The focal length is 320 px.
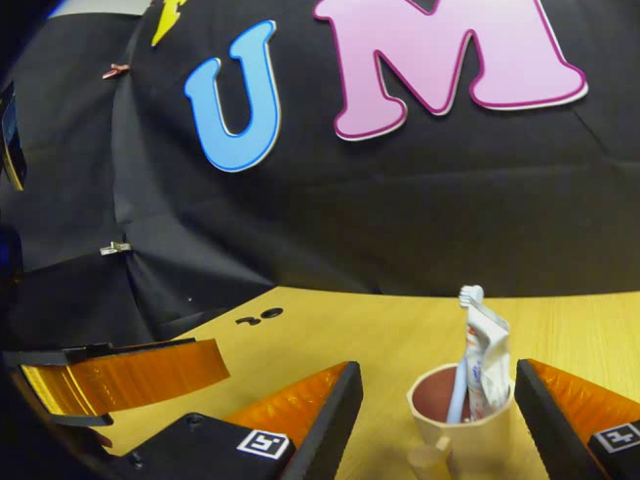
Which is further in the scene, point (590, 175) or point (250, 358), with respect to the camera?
point (250, 358)

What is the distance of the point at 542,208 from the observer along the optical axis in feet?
1.098

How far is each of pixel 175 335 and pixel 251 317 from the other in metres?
0.392

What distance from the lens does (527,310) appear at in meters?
0.370

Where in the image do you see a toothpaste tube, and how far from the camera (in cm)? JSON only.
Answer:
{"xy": [492, 358], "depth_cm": 14.2}

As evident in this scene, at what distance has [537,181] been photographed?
0.324m

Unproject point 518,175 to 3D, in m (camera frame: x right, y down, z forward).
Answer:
(0.252, -0.097, 0.336)

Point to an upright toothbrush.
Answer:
[469,299]

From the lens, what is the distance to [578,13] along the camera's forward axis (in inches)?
7.26

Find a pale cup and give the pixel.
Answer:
(478, 437)

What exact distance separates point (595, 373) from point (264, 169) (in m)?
0.639

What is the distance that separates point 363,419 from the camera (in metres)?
0.284

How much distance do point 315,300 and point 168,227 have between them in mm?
552

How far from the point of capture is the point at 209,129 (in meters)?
0.645

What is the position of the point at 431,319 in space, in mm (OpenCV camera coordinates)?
(169, 145, 457)

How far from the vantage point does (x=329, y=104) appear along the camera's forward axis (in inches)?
17.85

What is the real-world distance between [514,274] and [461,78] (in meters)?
0.340

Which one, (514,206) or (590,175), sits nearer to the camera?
(590,175)

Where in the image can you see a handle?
(430, 470)

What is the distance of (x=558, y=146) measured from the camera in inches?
11.26

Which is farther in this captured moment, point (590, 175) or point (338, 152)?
point (338, 152)
